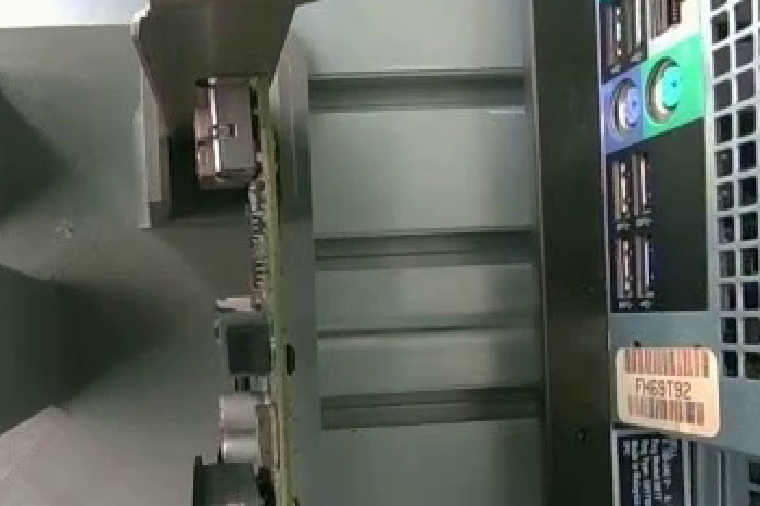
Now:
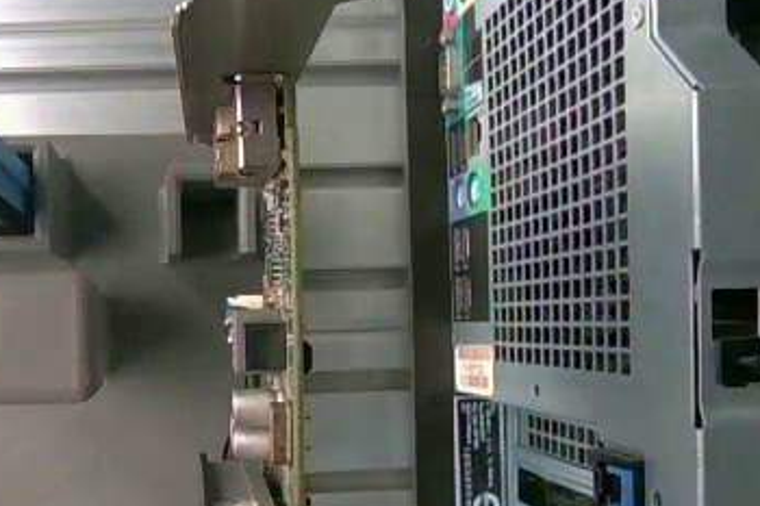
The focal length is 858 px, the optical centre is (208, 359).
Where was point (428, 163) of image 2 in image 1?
[569, 63]
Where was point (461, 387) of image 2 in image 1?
[628, 417]
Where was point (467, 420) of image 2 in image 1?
[634, 467]
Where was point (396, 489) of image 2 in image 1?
out of view
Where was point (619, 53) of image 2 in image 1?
out of view
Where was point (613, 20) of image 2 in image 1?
out of view
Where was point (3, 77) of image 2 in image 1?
out of view
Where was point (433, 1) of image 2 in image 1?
out of view
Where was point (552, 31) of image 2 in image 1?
out of view
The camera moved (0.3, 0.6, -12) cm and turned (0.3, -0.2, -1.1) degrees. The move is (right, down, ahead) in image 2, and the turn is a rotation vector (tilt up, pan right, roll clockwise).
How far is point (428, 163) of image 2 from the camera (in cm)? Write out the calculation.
Same point in image 1: (569, 63)
Lens distortion: small
Corrected for the turn = (569, 63) rotated by (-0.3, 0.2, 1.1) degrees = (577, 75)
Shift in x = 577 - 428 = 149 px
Pixels from centre = 577 - 208 = 369 px
Depth = (focal length * move right - pixels from centre * move ahead) / shift = (858 * 0.3 - 369 * (-12)) / 149 = (257.4 - (-4428)) / 149 = 4685.4 / 149 = 31.4 cm
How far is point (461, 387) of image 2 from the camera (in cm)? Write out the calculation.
Same point in image 1: (628, 417)
Lens distortion: small
Corrected for the turn = (628, 417) rotated by (-0.3, 0.2, 1.1) degrees = (631, 430)
Shift in x = 631 - 461 = 170 px
Pixels from centre = 631 - 208 = 423 px
Depth = (focal length * move right - pixels from centre * move ahead) / shift = (858 * 0.3 - 423 * (-12)) / 170 = (257.4 - (-5076)) / 170 = 5333.4 / 170 = 31.4 cm
